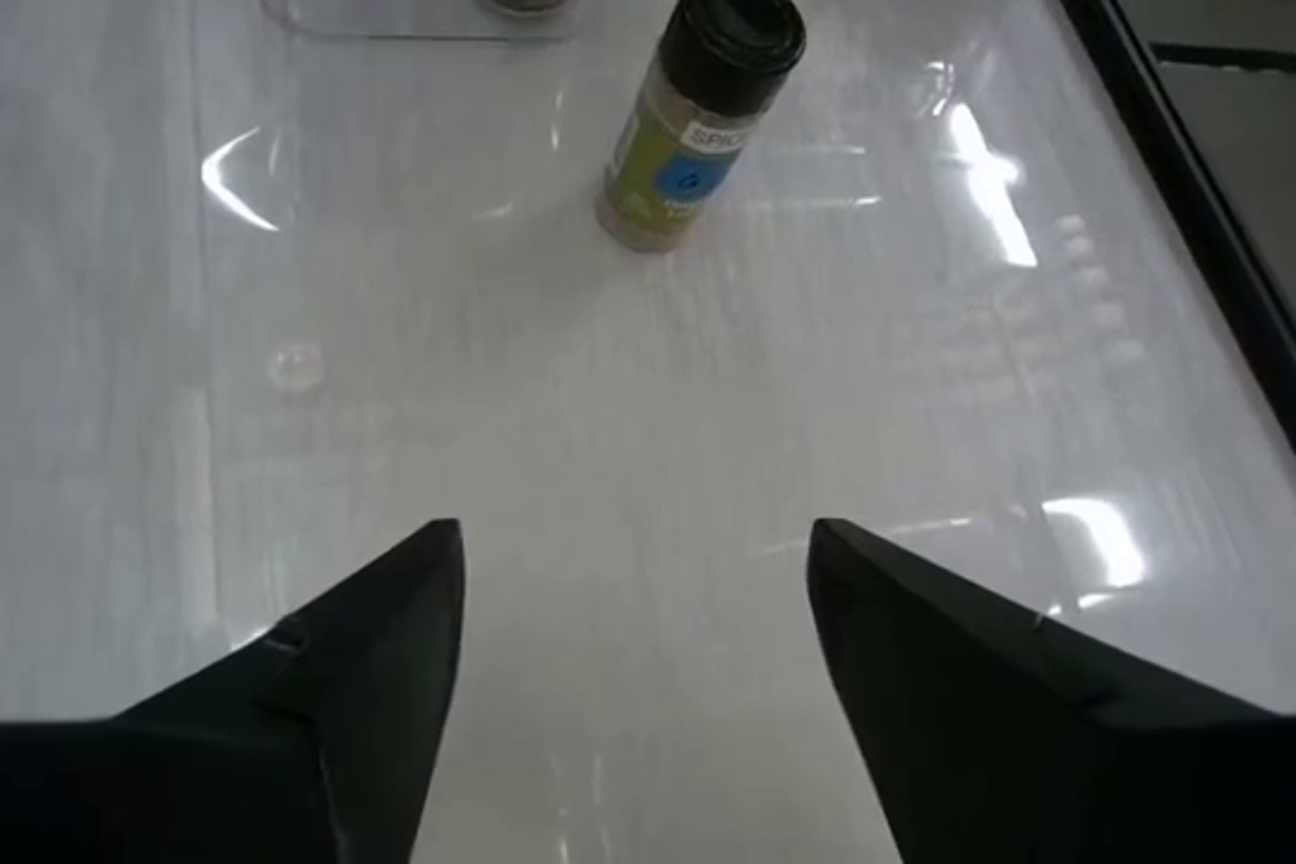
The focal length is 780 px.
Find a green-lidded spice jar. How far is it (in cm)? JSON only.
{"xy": [733, 44], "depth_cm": 24.6}
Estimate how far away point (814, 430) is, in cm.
33.0
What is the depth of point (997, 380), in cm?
36.5
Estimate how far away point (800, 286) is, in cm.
35.5
